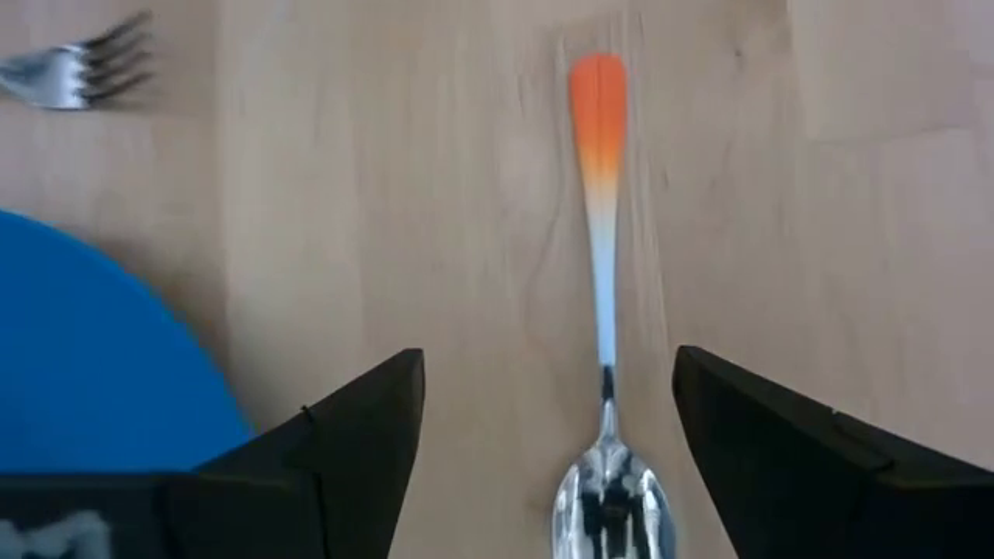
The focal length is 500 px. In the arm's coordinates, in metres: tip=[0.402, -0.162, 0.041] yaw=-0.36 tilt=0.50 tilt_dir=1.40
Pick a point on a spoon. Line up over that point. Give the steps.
Spoon: at (603, 311)
Spot straight below the gripper: (549, 359)
Offset right in the picture ≈ 0.017 m
Offset up in the picture ≈ 0.015 m
Picture right, in the arm's axes = (cos(yaw), sin(yaw)) = (cos(-0.36), sin(-0.36)) = (0.936, -0.352)
Picture up, in the arm's axes = (-sin(yaw), cos(yaw)) = (0.352, 0.936)
Move = offset right × picture right + offset up × picture up = 0.017 × (0.936, -0.352) + 0.015 × (0.352, 0.936) = (0.021, 0.008) m
New position = tip + move = (0.402, -0.162) + (0.021, 0.008) = (0.423, -0.154) m
Length of the move = √(0.021² + 0.008²) = 0.022 m
Lined up already (within 0.02 m)? 0.022 ≥ 0.02, so no
